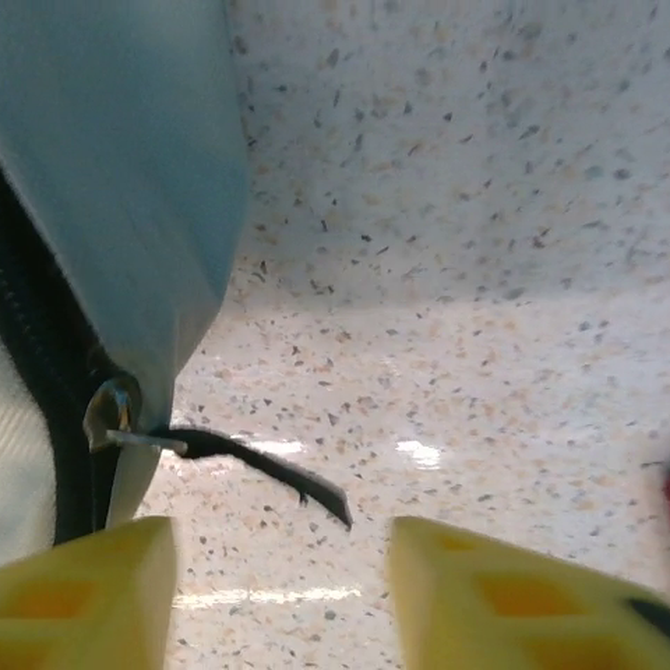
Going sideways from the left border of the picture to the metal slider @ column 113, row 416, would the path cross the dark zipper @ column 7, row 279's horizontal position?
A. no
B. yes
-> B
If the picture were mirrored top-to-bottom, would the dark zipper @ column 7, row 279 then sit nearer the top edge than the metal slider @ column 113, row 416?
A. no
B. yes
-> A
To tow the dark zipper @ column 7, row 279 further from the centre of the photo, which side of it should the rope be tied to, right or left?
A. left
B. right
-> A
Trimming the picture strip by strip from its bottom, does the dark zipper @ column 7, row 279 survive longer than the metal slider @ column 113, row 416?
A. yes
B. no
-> A
